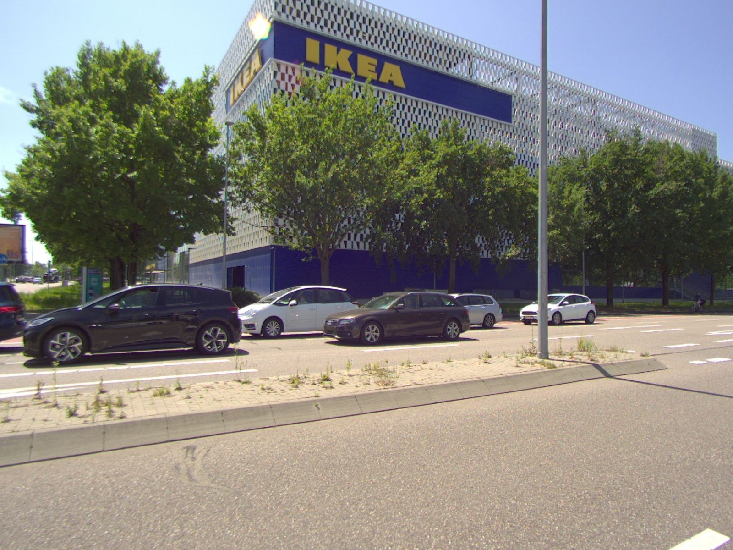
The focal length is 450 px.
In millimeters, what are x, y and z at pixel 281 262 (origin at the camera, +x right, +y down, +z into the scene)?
(-7759, -1106, 41132)

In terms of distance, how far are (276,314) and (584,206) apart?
124 ft

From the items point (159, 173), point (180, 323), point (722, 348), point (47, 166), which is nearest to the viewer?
point (180, 323)

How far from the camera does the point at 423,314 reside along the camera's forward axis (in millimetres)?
13056

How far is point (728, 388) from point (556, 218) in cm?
3171

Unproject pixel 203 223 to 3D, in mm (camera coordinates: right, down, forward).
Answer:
(-8948, -2707, 24474)

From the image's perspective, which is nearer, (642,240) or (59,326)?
(59,326)

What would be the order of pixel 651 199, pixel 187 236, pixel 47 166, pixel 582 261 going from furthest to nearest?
pixel 582 261, pixel 651 199, pixel 187 236, pixel 47 166

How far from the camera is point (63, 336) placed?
330 inches

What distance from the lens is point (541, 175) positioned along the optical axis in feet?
26.6

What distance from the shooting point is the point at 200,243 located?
66393 mm

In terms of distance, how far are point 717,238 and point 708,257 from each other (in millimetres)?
6524

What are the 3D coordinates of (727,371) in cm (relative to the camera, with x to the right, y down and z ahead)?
(614, 159, 781)

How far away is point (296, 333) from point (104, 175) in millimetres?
21144

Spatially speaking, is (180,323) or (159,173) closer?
(180,323)

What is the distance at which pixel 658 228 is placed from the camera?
38.9 meters

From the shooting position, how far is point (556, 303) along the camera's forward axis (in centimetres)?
2128

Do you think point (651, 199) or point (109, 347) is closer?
point (109, 347)

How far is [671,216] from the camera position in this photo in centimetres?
3971

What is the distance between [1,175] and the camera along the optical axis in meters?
23.4

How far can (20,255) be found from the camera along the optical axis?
3301cm

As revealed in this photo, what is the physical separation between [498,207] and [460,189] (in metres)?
2.74

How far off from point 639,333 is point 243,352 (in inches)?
476
